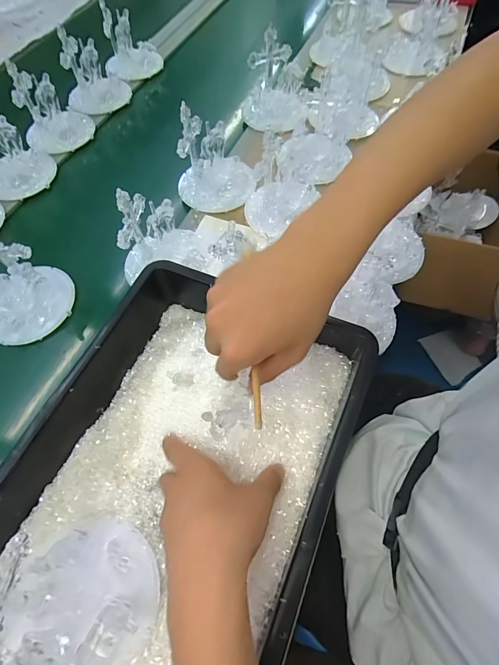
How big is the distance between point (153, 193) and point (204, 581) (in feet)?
3.027

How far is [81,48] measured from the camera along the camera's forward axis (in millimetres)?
711

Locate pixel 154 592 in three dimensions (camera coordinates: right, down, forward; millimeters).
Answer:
(-85, 233, 312)

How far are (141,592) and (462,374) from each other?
4.124 feet

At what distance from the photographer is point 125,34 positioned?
77.7 centimetres

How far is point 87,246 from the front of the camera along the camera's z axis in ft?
2.790

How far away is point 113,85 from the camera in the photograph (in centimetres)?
73.1

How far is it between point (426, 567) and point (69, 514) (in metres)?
0.329

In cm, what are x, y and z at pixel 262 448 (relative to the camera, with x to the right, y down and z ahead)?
(1.3, 11.4, 34.3)

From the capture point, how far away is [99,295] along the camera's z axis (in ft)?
2.910

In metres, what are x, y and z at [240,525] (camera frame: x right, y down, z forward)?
(-0.006, 0.135, 0.244)

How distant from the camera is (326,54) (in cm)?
78.1

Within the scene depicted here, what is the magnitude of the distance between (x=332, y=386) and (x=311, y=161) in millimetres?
414

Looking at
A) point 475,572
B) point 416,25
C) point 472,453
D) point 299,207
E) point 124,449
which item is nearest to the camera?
point 475,572

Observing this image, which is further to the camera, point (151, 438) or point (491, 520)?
point (151, 438)

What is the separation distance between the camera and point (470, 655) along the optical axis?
0.221 meters

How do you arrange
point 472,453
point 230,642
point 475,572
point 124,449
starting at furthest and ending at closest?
point 124,449
point 472,453
point 475,572
point 230,642

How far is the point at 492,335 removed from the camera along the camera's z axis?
1101mm

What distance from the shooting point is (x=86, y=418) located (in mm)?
385

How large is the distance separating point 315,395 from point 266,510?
13.8 cm

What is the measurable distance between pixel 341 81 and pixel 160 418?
0.767 meters

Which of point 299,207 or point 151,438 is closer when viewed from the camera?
point 151,438

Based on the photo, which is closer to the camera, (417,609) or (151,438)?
(417,609)
